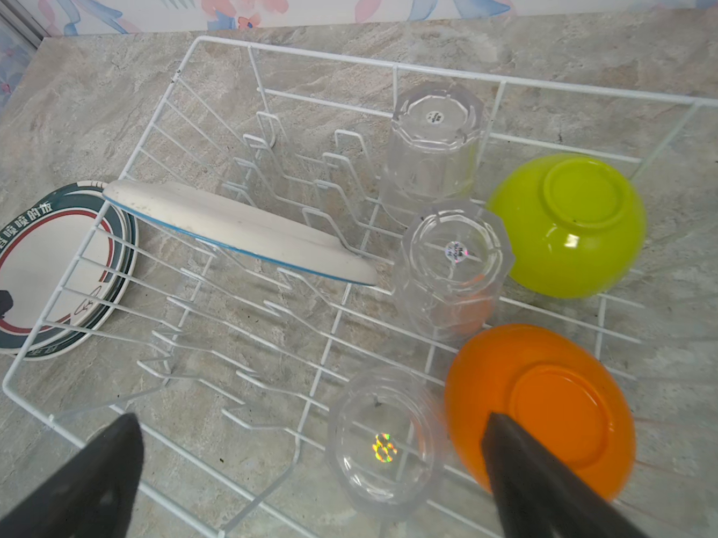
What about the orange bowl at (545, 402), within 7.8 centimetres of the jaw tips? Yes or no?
no

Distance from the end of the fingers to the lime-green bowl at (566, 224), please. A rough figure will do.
~24 centimetres

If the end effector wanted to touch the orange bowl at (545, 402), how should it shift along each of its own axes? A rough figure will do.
14 centimetres right, 10 centimetres down, 8 centimetres forward

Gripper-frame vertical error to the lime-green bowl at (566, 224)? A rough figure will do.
2 centimetres down

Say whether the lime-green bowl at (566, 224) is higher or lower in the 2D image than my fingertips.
higher

